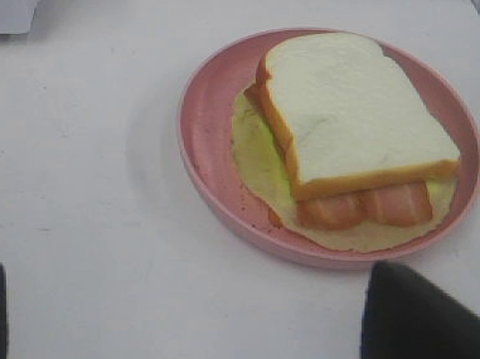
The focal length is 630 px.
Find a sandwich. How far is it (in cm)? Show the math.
Pixel: (340, 146)
Endpoints: (264, 201), (417, 92)
Apparent span = sqrt((417 - 264)**2 + (201 - 92)**2) = 188 px
Actual span ~ 13.0 cm
Distance from the camera = focal length * actual span / apparent span = 630 * 13.0 / 188 = 43.6 cm
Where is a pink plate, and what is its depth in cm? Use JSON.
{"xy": [205, 108], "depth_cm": 47.1}
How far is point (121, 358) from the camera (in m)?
0.360
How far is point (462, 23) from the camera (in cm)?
56.0
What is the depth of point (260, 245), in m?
0.394
